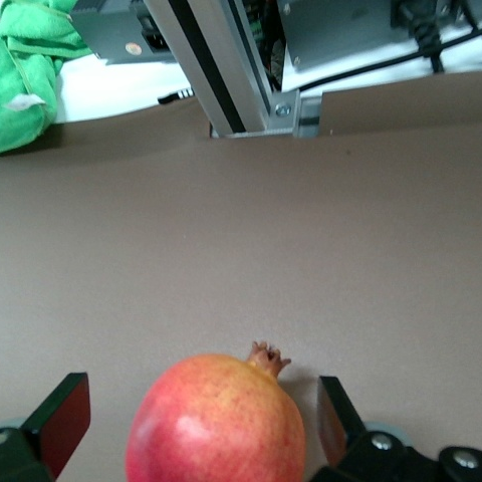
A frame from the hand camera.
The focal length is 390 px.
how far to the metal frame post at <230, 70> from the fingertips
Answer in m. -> about 0.185 m
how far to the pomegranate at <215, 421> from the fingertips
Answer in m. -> about 0.021 m
